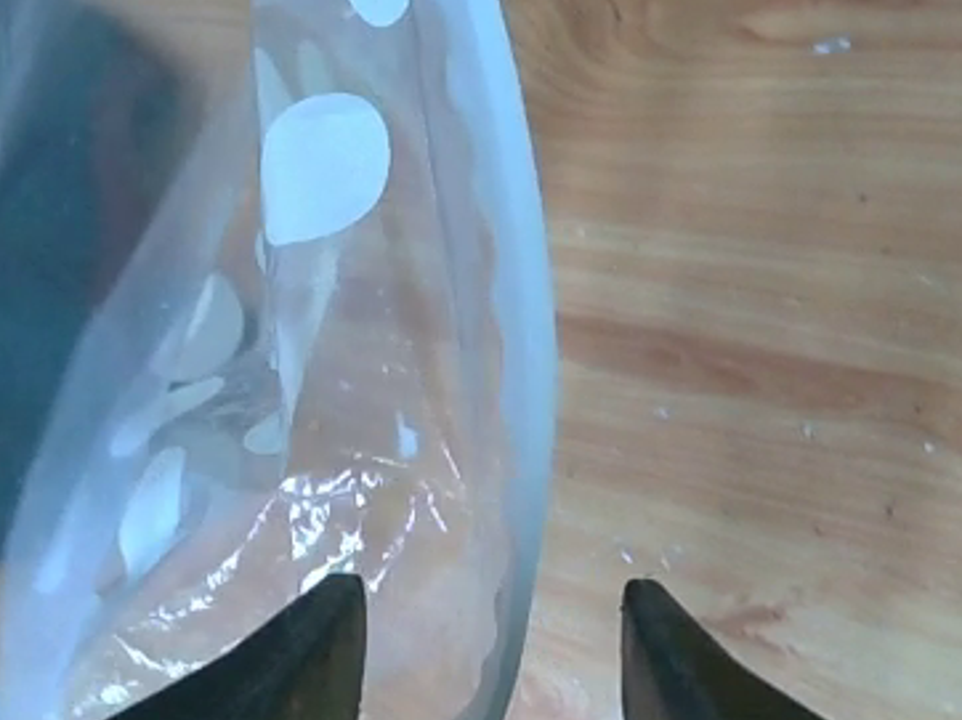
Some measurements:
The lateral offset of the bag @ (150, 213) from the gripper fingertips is 124 mm to the left.
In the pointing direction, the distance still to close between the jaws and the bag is 211 mm.
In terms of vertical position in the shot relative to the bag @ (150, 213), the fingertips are further down.
